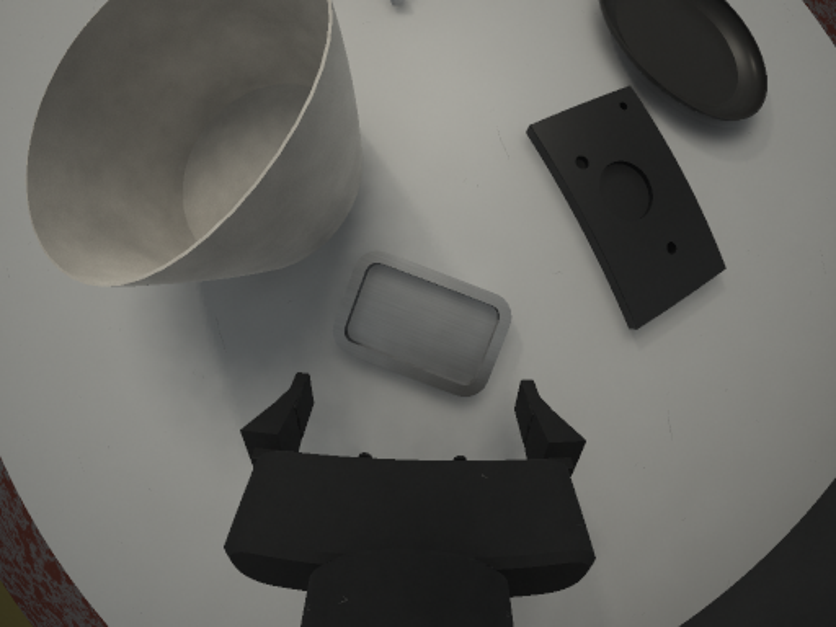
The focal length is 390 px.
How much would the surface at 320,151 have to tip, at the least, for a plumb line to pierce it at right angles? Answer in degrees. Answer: 86 degrees
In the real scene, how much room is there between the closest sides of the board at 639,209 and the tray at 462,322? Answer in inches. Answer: 2.6 inches
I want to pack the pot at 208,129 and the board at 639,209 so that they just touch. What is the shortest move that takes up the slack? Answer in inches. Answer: 3.9 inches
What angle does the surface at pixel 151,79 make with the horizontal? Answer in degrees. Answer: 84 degrees
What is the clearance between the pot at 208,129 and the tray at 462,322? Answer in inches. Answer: 0.9 inches
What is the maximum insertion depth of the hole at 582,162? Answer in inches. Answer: 0.2 inches
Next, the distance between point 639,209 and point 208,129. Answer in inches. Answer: 11.4 inches
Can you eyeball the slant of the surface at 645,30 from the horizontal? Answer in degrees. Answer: 0 degrees
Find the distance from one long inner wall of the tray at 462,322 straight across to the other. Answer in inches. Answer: 1.8 inches
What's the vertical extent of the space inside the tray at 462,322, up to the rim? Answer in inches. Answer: 0.3 inches
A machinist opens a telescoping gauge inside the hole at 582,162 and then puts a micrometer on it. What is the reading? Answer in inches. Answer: 0.3 inches
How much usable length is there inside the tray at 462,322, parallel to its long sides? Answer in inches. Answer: 3.1 inches
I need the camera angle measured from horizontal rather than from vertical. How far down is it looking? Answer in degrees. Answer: 87 degrees
